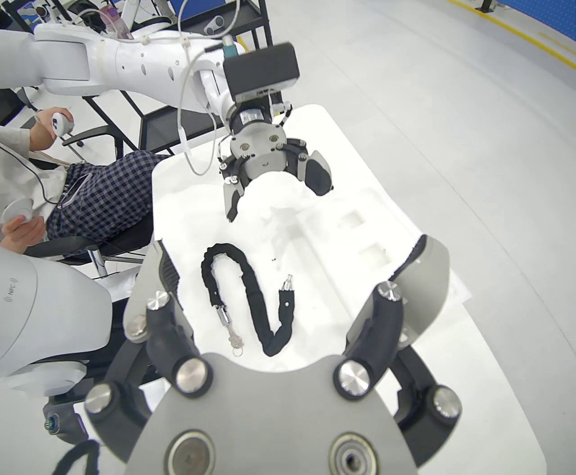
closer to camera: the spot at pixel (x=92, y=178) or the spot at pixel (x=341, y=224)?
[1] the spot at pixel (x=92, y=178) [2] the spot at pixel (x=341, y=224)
2
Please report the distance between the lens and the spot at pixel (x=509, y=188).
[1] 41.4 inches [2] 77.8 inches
1
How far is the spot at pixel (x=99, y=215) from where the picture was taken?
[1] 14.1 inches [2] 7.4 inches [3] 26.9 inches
3
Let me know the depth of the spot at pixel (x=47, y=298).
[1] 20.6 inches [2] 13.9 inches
2
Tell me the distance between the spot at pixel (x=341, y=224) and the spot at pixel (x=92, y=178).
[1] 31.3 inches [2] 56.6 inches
1
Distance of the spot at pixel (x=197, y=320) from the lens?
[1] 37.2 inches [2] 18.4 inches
2
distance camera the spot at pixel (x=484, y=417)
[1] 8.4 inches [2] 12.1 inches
2
